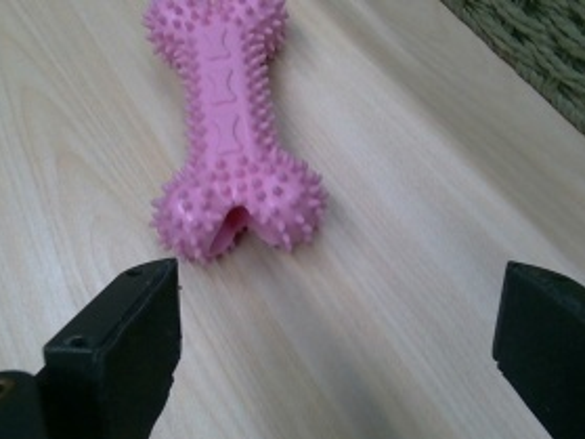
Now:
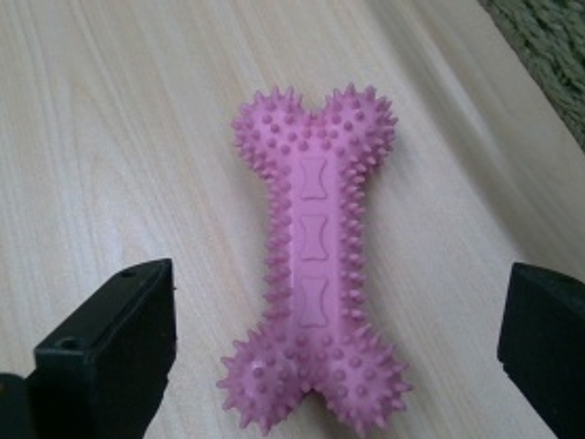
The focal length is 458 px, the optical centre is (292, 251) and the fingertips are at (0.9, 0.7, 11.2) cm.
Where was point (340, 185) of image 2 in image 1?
[242, 47]
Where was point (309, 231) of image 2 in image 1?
[217, 81]
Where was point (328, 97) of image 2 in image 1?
out of view
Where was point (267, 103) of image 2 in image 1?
out of view
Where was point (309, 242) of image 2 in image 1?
[218, 88]
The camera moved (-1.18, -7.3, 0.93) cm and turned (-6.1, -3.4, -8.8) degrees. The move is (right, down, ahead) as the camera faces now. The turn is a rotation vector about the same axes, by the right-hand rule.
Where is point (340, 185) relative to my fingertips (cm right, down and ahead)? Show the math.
In image 1: (242, 47)
Lens distortion: small
With the camera's turn undone = (242, 47) rotated by (6.1, 3.4, 8.8) degrees = (305, -17)
Disparity in y = -17 - 185 = -202 px
Pixels from centre = -17 - 251 = -268 px
Depth = (focal length × move down - pixels from centre × move ahead) / disparity = (458 × (-7.3) - (-268) × 0.93) / (-202) = (-3343.4 - (-249.24)) / (-202) = -3094.16 / (-202) = 15.3 cm
Right of the camera = (x - centre x) × depth / focal length = (340 - 292) × 15.3 / 458 = 1.6 cm
Down from the camera = (y - centre y) × depth / focal length = (185 - 251) × 15.3 / 458 = -2.2 cm
From the fingertips = (right, down, depth) - fingertips = (1.6, -2.2, 15.3) - (0.9, 0.7, 11.2) = (0.7, -2.9, 4.1) cm
Is that point where the fingertips would close? no
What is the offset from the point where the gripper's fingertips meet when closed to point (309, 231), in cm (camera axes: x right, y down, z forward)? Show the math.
In image 1: (217, 81)
Lens distortion: small
With the camera's turn undone = (217, 81) rotated by (6.1, 3.4, 8.8) degrees = (273, 17)
Disparity in y = 17 - 231 = -214 px
Pixels from centre = 17 - 251 = -234 px
Depth = (focal length × move down - pixels from centre × move ahead) / disparity = (458 × (-7.3) - (-234) × 0.93) / (-214) = (-3343.4 - (-217.62)) / (-214) = -3125.78 / (-214) = 14.6 cm
Right of the camera = (x - centre x) × depth / focal length = (309 - 292) × 14.6 / 458 = 0.5 cm
Down from the camera = (y - centre y) × depth / focal length = (231 - 251) × 14.6 / 458 = -0.6 cm
From the fingertips = (right, down, depth) - fingertips = (0.5, -0.6, 14.6) - (0.9, 0.7, 11.2) = (-0.4, -1.3, 3.4) cm
Is that point where the fingertips would close? no
